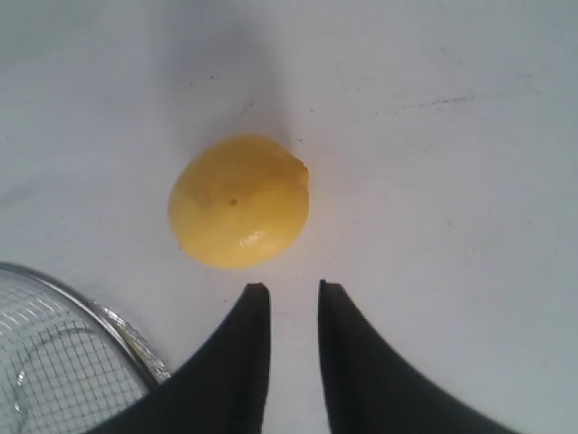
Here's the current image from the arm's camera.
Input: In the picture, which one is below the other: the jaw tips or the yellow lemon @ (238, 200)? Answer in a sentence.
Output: The jaw tips appear below the yellow lemon @ (238, 200) in the picture.
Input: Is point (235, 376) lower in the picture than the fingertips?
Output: Yes.
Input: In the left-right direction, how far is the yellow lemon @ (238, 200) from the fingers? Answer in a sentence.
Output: With respect to the gripper tips, the lateral displacement of the yellow lemon @ (238, 200) is 0.8 inches left.
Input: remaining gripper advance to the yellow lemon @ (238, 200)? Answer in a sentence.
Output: In the gripper's forward direction, the gap from the tips to the yellow lemon @ (238, 200) measures 2.1 inches.
